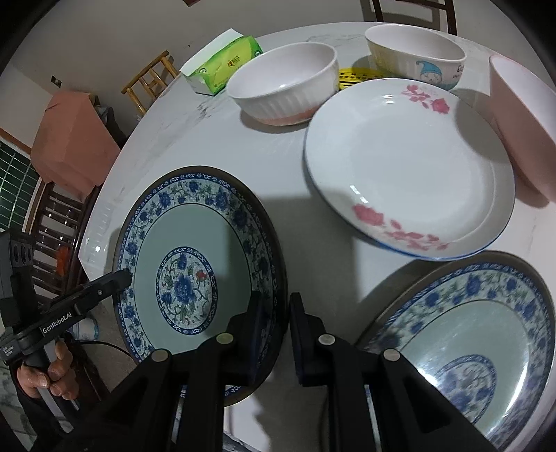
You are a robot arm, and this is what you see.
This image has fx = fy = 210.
| the point at (446, 169) distance from viewpoint | 12.3 centimetres |
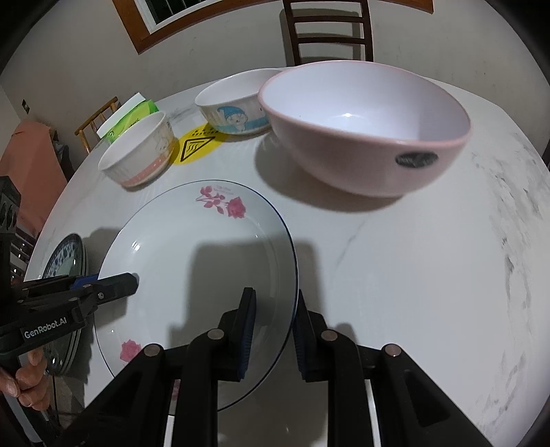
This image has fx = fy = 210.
| the point at (326, 234) distance from viewpoint | 14.7 centimetres |
